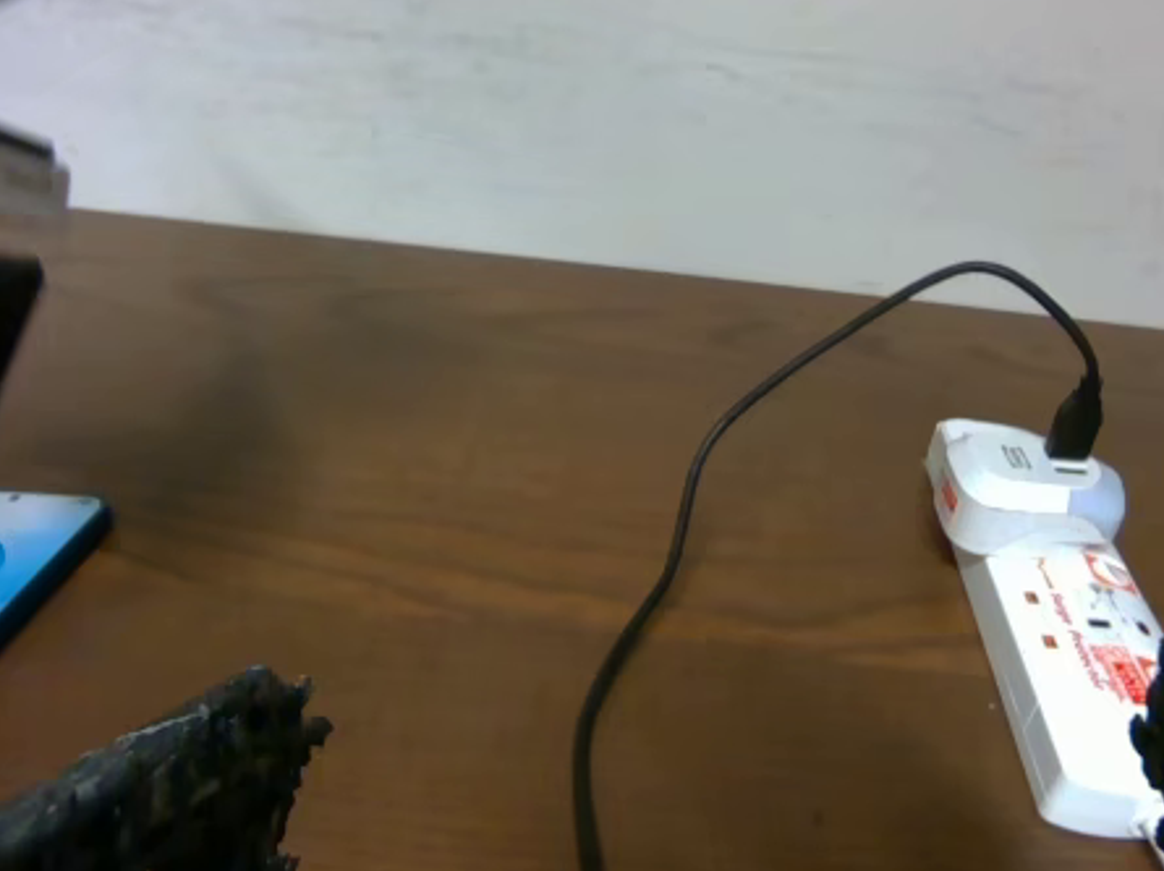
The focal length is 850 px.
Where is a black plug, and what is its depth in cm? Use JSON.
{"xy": [1076, 425], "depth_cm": 36.7}
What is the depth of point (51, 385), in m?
0.42
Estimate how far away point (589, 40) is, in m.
0.52
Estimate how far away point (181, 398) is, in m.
0.42
